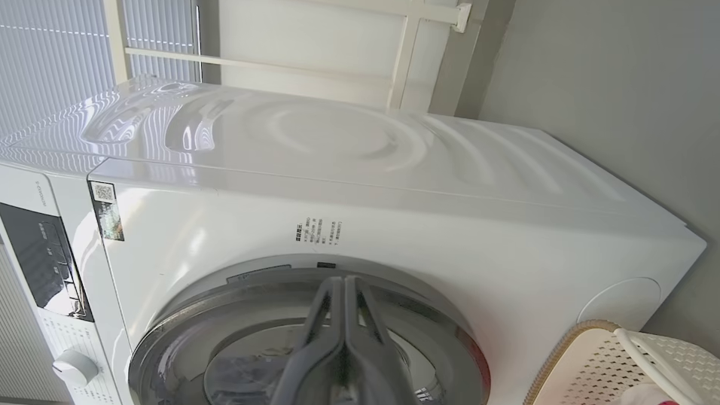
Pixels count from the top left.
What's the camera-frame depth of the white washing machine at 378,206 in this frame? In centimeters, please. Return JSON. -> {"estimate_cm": 39.5}
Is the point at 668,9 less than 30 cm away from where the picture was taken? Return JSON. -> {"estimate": false}
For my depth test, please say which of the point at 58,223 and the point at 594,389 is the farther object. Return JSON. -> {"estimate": "point at 594,389"}
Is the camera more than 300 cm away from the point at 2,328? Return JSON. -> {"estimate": false}
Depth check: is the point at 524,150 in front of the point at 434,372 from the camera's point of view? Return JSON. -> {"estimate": false}
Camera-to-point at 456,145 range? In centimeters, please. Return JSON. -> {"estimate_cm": 62.5}
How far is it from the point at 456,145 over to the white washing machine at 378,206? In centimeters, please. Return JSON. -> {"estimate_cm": 28.2}
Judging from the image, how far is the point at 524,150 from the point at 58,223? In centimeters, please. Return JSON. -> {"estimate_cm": 67.5}
